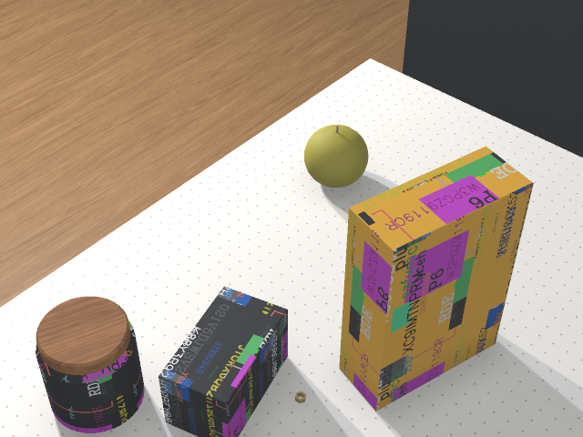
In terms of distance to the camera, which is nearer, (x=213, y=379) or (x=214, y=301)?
(x=213, y=379)

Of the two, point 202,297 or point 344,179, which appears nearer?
point 202,297

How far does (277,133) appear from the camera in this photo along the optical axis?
1.186m

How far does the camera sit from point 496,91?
1324 millimetres

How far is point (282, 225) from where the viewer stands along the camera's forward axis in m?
1.061

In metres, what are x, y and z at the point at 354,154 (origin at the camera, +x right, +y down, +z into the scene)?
(0.073, -0.074, 1.065)

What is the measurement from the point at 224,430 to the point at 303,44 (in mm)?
1857

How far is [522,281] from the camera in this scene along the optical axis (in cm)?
99.7

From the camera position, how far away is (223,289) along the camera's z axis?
35.04 inches

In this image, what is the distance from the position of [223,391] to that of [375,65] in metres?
0.644

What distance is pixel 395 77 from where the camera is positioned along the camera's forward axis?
1.278 m

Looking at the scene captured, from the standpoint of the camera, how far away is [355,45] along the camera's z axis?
100.23 inches

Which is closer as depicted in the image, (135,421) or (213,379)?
(213,379)

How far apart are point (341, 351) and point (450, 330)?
107 mm

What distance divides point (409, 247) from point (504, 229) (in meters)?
0.116

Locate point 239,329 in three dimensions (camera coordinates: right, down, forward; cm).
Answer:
(-4.8, 10.2, 85.3)

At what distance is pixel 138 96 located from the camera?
237.1cm
